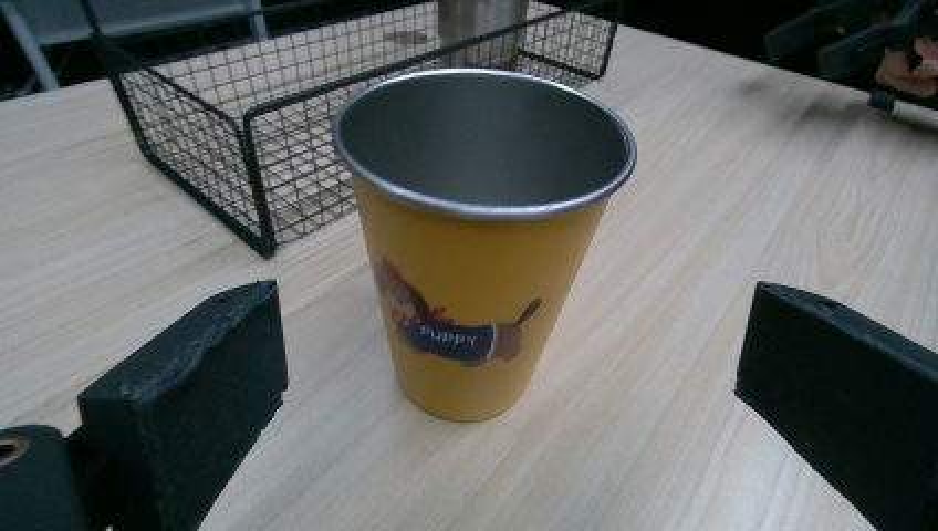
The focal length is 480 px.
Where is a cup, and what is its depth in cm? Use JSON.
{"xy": [487, 155], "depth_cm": 18.5}
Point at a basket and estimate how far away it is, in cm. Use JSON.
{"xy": [235, 85], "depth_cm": 41.6}
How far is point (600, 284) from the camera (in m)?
0.26
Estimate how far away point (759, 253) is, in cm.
28.4
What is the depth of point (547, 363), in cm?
21.6
